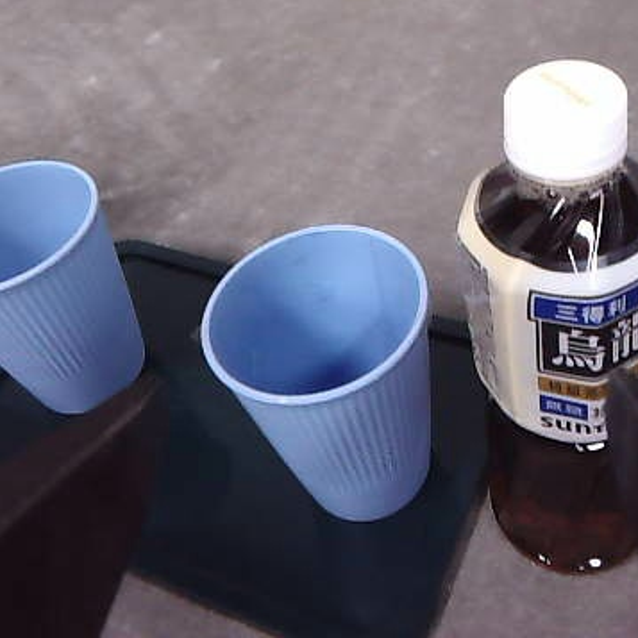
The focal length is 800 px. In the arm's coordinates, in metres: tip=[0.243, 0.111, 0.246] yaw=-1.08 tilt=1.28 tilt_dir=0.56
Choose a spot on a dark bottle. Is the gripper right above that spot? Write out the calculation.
Dark bottle: pixel (565, 315)
Spot straight below the gripper: below the image
Offset right in the image: about 0.035 m
Offset up in the image: about 0.070 m
Image right, in the arm's axes = (cos(yaw), sin(yaw)) = (cos(-1.08), sin(-1.08)) = (0.471, -0.882)
Image up, in the arm's axes = (-sin(yaw), cos(yaw)) = (0.882, 0.471)
Move = offset right * image right + offset up * image up = 0.035 * (0.471, -0.882) + 0.070 * (0.882, 0.471) = (0.078, 0.002) m
New position = tip + move = (0.243, 0.111) + (0.078, 0.002) = (0.321, 0.113) m
Distance to move = sqrt(0.078^2 + 0.002^2) = 0.078 m
Lined up (within 0.02 m)? 0.078 >= 0.02, so no
